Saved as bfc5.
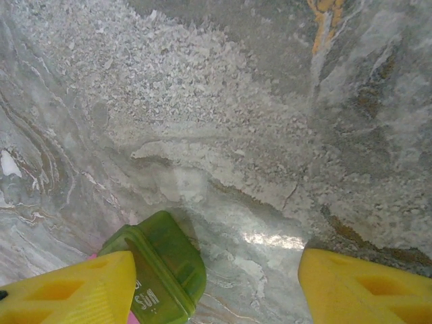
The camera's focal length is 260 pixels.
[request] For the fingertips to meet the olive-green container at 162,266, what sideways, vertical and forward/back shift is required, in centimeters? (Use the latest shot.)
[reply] Left: 2.1 centimetres, then down: 0.4 centimetres, then forward: 0.2 centimetres.
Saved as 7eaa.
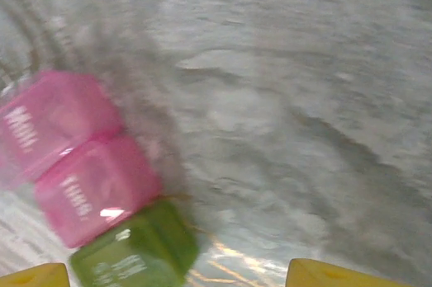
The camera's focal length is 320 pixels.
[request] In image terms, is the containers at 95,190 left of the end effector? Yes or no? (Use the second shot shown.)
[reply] Yes.
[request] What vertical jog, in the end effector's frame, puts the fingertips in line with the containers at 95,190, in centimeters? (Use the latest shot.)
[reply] Up: 1.4 centimetres.
